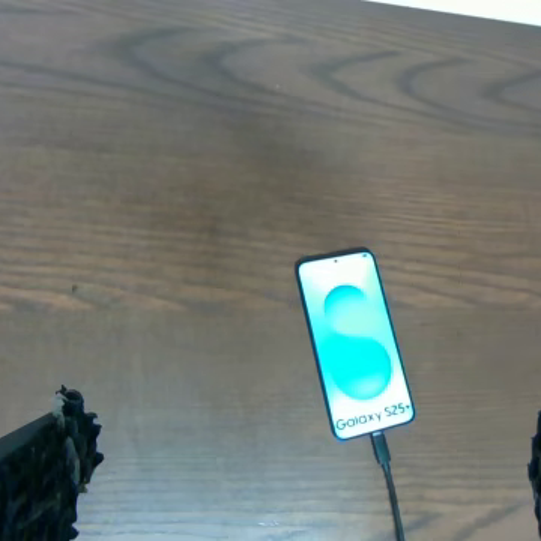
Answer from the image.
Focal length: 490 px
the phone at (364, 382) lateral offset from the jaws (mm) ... right by 41
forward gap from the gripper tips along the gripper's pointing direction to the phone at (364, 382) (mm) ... 263
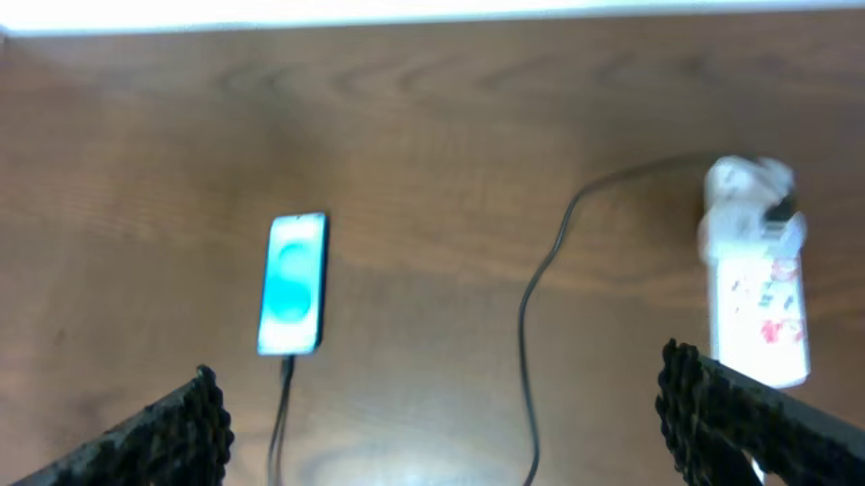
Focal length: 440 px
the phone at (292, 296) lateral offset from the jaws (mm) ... left by 156
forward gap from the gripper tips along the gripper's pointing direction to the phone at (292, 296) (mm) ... 352
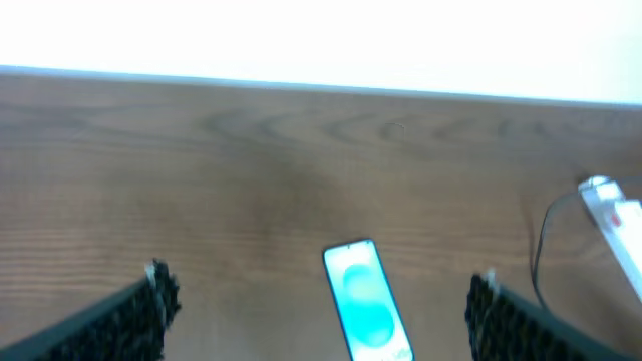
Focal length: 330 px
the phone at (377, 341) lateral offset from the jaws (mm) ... right by 64
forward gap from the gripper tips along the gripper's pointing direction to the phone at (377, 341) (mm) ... 191
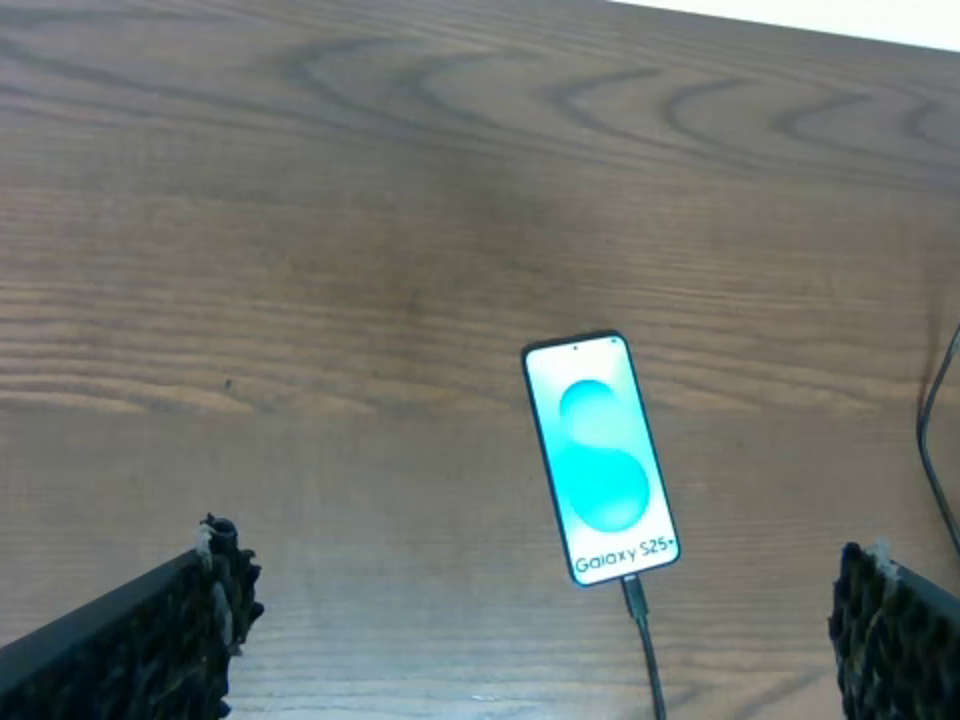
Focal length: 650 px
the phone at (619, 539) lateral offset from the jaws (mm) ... right by 46
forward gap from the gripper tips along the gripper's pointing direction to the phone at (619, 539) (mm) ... 252
